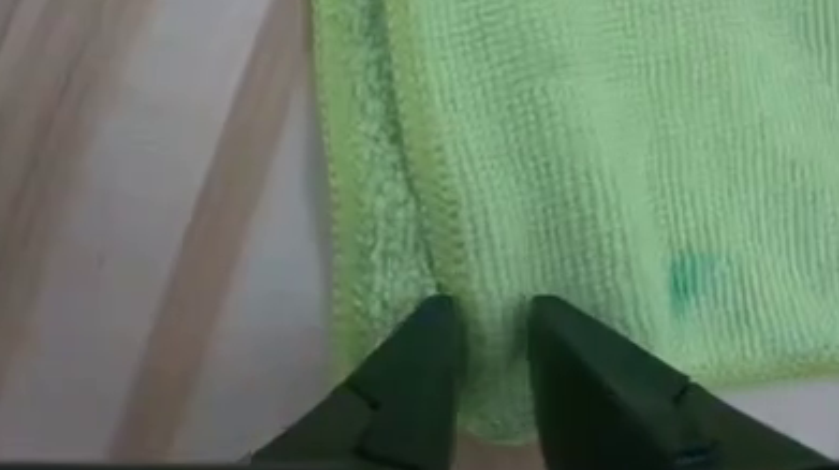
Operator: Is the lime green towel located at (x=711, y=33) within a radius of 2 inches around the gripper fingertips?
Robot: no
